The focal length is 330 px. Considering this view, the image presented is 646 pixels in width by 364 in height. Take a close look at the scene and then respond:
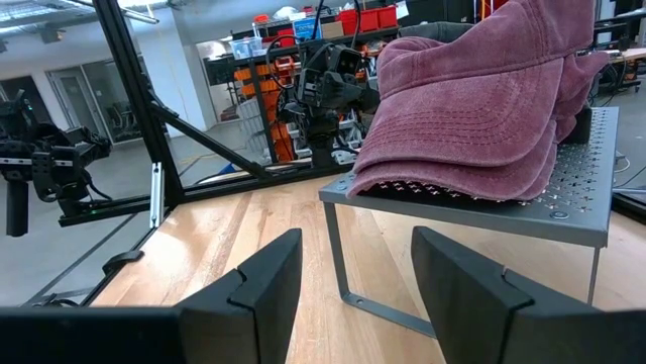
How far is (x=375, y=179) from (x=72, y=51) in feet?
19.678

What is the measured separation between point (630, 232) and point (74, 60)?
6094 millimetres

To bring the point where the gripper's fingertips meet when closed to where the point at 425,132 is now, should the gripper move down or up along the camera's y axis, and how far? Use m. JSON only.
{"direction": "up", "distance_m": 0.053}

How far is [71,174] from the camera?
2.327 ft

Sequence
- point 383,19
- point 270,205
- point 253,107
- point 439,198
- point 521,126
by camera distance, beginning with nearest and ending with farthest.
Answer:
point 521,126 → point 439,198 → point 270,205 → point 383,19 → point 253,107

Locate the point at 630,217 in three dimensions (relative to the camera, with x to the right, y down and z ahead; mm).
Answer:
(393, 44, 413)

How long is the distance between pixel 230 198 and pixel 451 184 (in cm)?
62.3

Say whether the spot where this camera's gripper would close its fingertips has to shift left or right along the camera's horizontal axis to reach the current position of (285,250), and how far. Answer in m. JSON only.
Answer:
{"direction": "left", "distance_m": 0.021}

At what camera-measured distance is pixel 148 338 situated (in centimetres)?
3.5

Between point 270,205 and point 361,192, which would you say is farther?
point 270,205

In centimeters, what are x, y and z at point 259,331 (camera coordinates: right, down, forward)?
(-1.2, 2.8, 6.1)

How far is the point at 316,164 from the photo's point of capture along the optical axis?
77.8 cm

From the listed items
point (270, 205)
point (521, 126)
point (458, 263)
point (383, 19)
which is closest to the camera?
point (458, 263)

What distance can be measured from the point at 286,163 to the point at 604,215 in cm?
74.6

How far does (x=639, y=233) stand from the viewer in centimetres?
38.1

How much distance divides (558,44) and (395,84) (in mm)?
114

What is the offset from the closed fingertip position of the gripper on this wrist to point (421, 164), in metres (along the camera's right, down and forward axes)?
(0.054, -0.031, 0.107)

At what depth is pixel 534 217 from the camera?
20.5cm

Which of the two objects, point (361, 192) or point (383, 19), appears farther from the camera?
point (383, 19)

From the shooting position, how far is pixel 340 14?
2.105m

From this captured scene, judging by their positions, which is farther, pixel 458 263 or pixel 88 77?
pixel 88 77

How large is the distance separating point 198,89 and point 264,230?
5129mm

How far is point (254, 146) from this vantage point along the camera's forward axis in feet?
9.777

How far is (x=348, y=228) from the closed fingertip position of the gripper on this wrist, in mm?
418

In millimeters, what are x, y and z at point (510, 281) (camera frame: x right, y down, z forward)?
(38, 20, 67)

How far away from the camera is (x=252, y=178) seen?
0.799 m

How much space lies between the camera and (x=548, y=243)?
1.309ft
